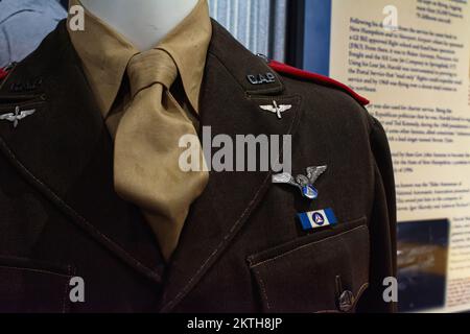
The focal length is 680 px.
the khaki necktie at (x=155, y=149) width, estimated: 0.077 meters
